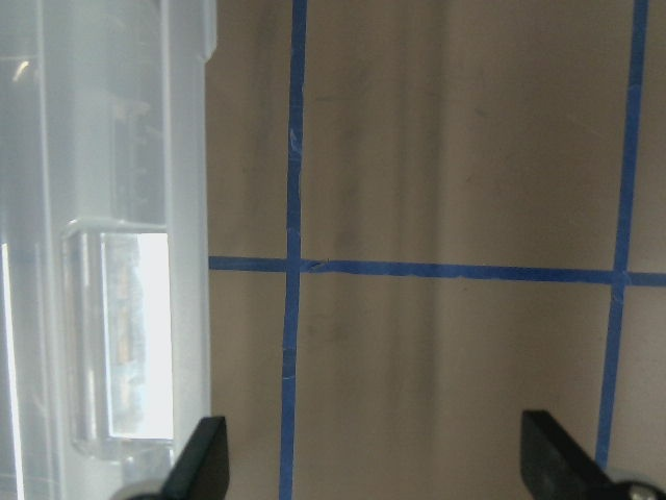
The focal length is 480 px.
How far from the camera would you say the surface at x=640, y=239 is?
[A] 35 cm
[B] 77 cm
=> A
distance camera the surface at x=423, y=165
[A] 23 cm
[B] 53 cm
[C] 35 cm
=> C
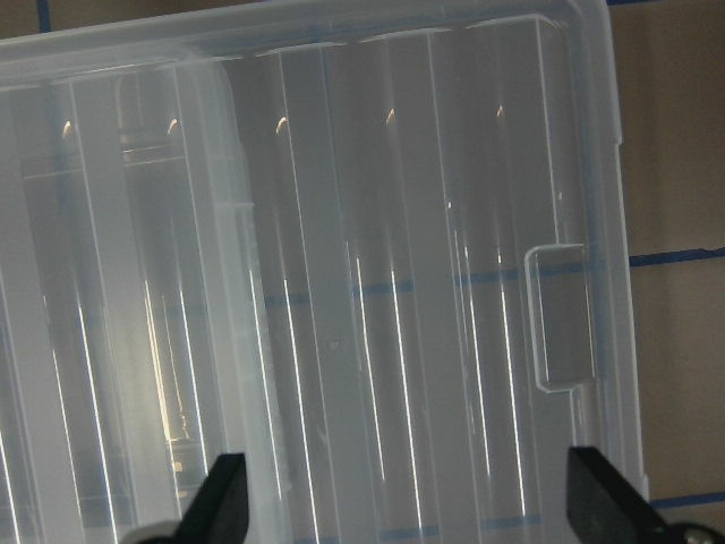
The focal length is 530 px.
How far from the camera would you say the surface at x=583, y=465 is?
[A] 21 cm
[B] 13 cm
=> B
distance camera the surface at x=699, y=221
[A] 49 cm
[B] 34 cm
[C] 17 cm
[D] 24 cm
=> A
